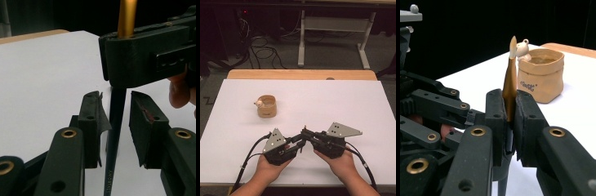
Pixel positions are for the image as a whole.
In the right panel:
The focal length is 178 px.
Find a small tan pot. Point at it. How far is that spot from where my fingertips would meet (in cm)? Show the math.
Where the fingertips would meet: at (505, 108), depth ≈ 11.2 cm
Small tan pot: at (541, 75), depth ≈ 28.6 cm
Forward = object depth - fingertip depth = 28.6 - 11.2 = 17.4 cm
Right of the fingertips ≈ 7.2 cm
Down from the fingertips ≈ -4.3 cm
Distance = sqrt(forward^2 + right^2 + down^2) = sqrt(17.4^2 + 7.2^2 + (-4.3)^2) = 19.3 cm
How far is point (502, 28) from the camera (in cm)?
105.4
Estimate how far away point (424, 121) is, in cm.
15.3
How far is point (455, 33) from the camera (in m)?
0.879
